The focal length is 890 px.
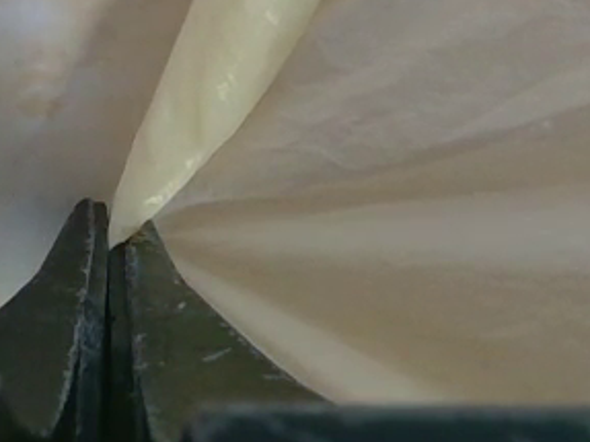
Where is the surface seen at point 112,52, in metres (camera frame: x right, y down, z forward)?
(-0.029, -0.027, 0.139)

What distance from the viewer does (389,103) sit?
0.176m

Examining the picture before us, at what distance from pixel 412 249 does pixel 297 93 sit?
45 millimetres

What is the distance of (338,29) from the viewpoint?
16.7cm

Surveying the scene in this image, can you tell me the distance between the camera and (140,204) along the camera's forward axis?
154mm

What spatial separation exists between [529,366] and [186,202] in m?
0.094

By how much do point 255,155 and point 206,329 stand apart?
0.246 ft

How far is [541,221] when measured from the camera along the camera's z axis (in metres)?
0.209

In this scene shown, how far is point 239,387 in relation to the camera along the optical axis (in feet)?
0.264

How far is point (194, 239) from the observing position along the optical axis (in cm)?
16.7

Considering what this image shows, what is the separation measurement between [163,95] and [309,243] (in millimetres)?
46

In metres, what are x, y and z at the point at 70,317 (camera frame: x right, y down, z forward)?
(-0.024, 0.010, 0.095)

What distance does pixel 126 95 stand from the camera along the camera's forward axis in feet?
0.476

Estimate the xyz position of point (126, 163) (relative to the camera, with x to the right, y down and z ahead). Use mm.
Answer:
(-29, -10, 152)

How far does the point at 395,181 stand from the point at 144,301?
0.092m

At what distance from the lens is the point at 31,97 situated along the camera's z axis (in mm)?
132

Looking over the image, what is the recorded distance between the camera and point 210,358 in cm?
8.7
